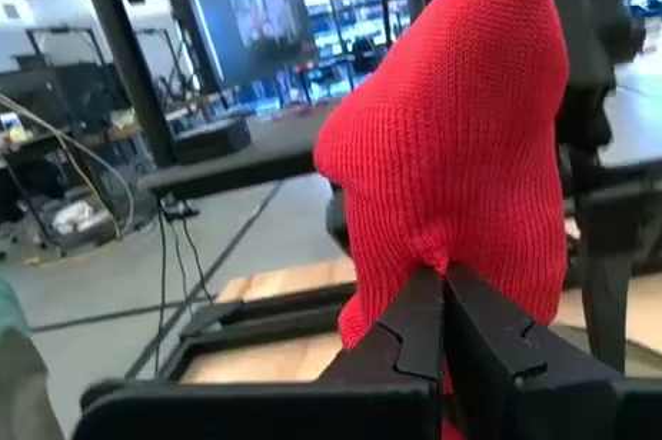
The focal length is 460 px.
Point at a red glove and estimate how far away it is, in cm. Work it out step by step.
Position in the image: (436, 149)
Endpoints: (319, 169), (553, 140)
Size in pixels = √((553 − 319)² + (169 − 140)²) = 236 px
Physical size ≈ 5.5 cm
Depth = focal length × physical size ÷ size in pixels = 460 × 5.5 ÷ 236 = 10.7 cm
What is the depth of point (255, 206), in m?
3.818
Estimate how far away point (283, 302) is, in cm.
55.9
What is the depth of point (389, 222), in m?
0.100
